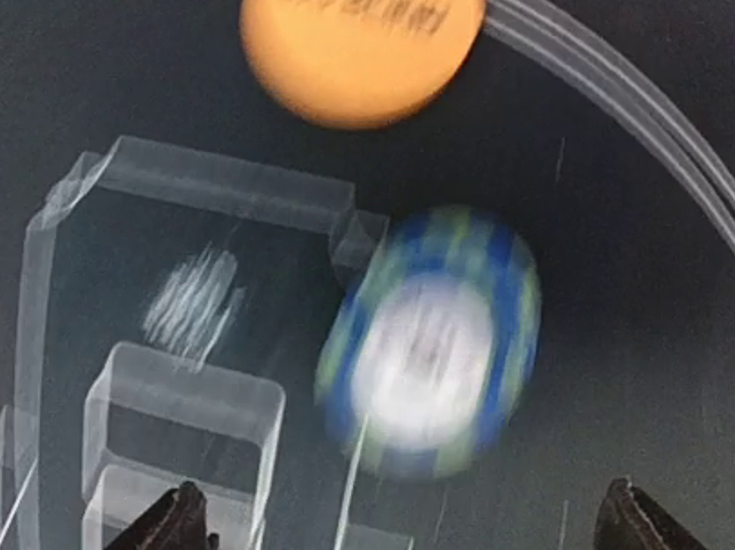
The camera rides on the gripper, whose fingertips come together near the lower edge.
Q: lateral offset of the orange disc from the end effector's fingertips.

0.9 cm to the left

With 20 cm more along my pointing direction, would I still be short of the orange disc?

No

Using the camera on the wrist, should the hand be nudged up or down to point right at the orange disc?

Up

